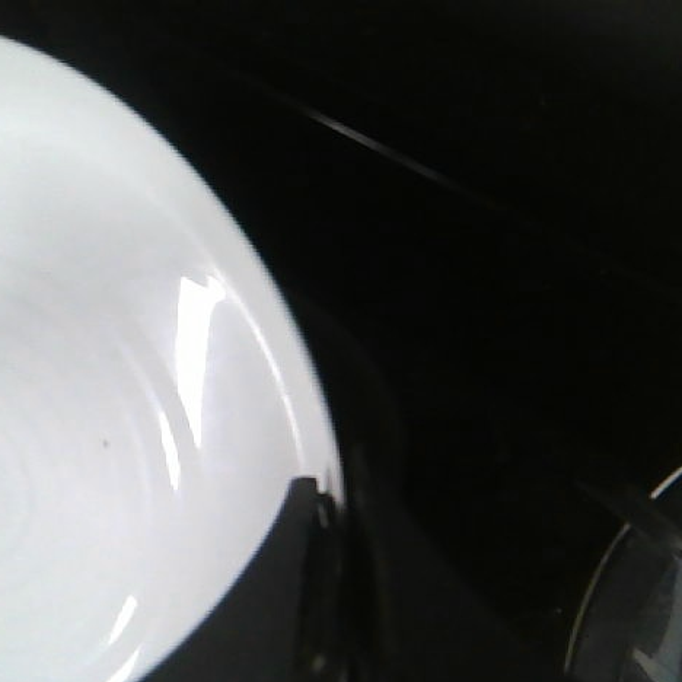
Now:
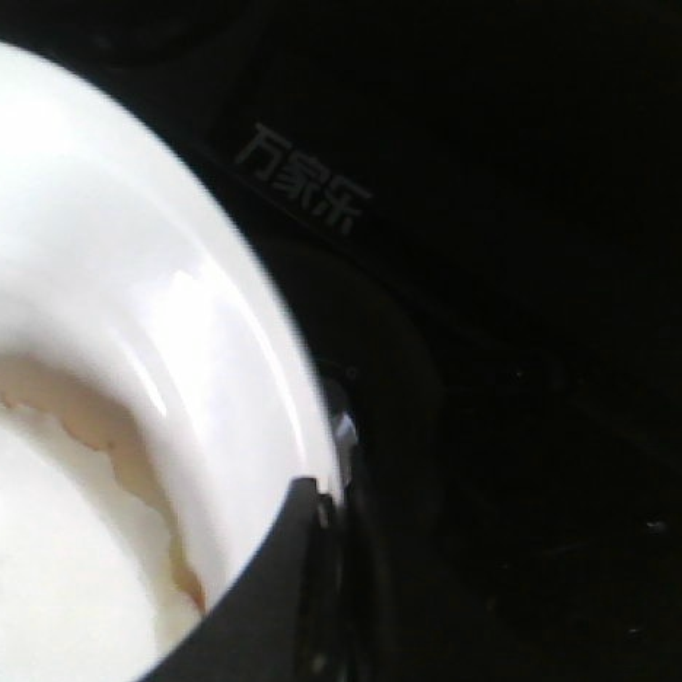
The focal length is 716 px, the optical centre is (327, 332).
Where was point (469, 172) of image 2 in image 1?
hidden
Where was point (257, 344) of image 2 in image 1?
moved
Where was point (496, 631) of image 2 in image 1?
on the gripper
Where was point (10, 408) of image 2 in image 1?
out of view
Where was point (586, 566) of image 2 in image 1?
out of view
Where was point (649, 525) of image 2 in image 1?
out of view
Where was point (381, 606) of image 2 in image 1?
on the gripper
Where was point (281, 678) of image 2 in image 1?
on the gripper
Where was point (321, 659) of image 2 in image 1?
on the gripper
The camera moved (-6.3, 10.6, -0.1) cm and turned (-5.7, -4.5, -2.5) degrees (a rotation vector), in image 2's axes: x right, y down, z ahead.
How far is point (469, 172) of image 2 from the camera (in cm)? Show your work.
In image 1: hidden, so can't triangulate
Depth ≈ 20.8 cm
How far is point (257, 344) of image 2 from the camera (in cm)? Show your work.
In image 1: it moved, so can't triangulate
Depth ≈ 11.1 cm
